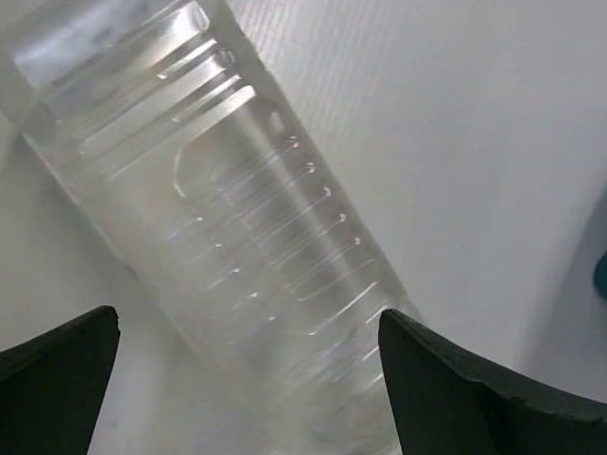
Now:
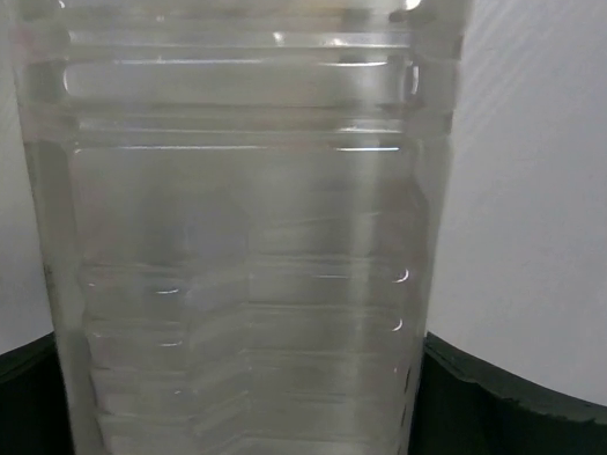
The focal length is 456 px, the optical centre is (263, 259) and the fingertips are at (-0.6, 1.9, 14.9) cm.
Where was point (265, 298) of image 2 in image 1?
[239, 202]
